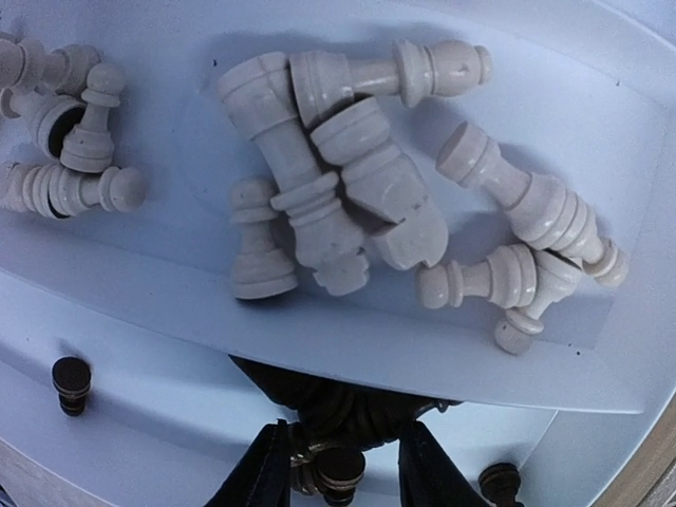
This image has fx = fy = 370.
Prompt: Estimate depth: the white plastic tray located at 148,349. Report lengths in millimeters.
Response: 110 mm

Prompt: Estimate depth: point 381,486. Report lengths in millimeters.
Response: 121 mm

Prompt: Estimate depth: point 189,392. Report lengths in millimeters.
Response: 114 mm

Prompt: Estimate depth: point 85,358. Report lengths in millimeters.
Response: 116 mm

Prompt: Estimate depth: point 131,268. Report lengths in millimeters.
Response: 93 mm

